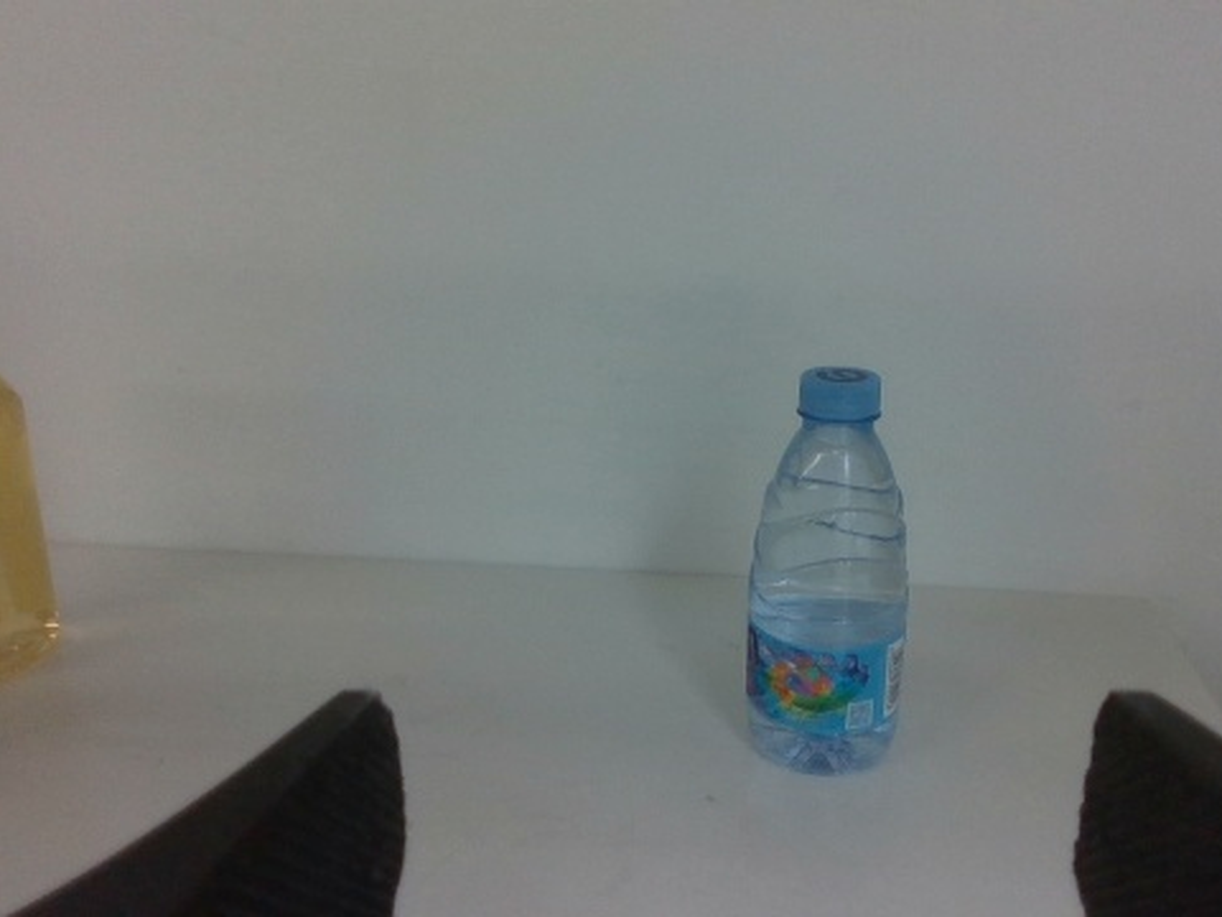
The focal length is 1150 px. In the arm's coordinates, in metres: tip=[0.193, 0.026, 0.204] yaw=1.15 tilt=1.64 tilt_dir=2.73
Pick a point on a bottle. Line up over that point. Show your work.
Bottle: at (828, 594)
Going straight down, the gripper lands: below the image
Error right in the image ≈ 0.050 m
Error up in the image ≈ 0.321 m
Image right, in the arm's axes = (cos(yaw), sin(yaw)) = (cos(1.15), sin(1.15)) = (0.408, 0.913)
Image up, in the arm's axes = (-sin(yaw), cos(yaw)) = (-0.913, 0.408)
Move = error right · image right + error up · image up = 0.050 · (0.408, 0.913) + 0.321 · (-0.913, 0.408) = (-0.273, 0.177) m
New position = tip + move = (0.193, 0.026) + (-0.273, 0.177) = (-0.080, 0.203) m
Distance to move = √((-0.273)² + 0.177²) = 0.325 m
Lined up before moving (within 0.02 m)? 0.325 ≥ 0.02, so no
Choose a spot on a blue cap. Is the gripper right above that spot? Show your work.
Blue cap: at (838, 390)
Going straight down, the gripper lands: below the image
Error right in the image ≈ 0.049 m
Error up in the image ≈ 0.324 m
Image right, in the arm's axes = (cos(yaw), sin(yaw)) = (cos(1.15), sin(1.15)) = (0.408, 0.913)
Image up, in the arm's axes = (-sin(yaw), cos(yaw)) = (-0.913, 0.408)
Move = error right · image right + error up · image up = 0.049 · (0.408, 0.913) + 0.324 · (-0.913, 0.408) = (-0.276, 0.177) m
New position = tip + move = (0.193, 0.026) + (-0.276, 0.177) = (-0.083, 0.203) m
Distance to move = √((-0.276)² + 0.177²) = 0.328 m
Lined up (within 0.02 m)? 0.328 ≥ 0.02, so no
